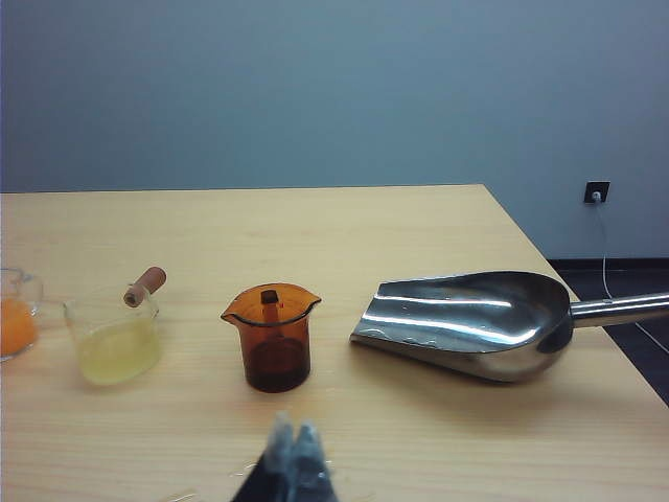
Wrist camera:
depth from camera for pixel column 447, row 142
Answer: 181 cm
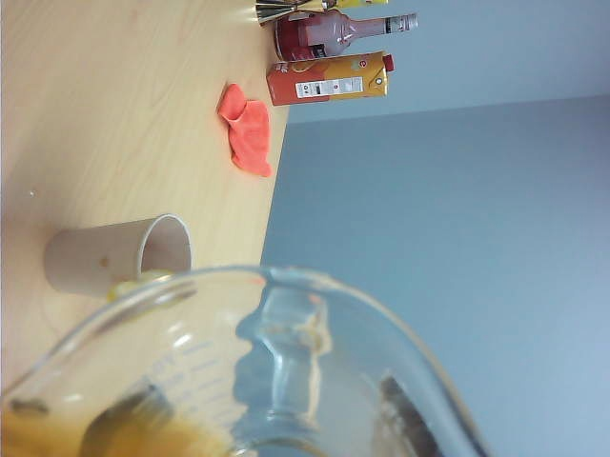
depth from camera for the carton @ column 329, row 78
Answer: 84 cm
